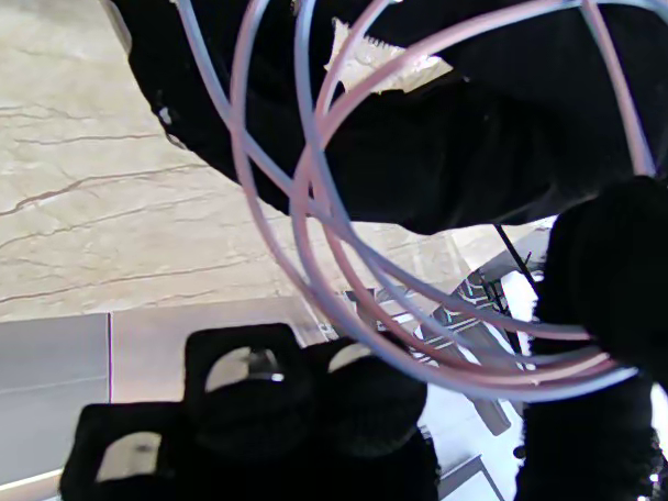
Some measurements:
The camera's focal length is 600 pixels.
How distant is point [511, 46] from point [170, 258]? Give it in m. 0.389 metres
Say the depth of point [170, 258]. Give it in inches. 19.2 inches
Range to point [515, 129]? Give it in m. 0.157 metres
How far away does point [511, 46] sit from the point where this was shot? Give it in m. 0.141 metres
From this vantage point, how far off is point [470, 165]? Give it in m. 0.156 metres
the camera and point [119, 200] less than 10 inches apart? no
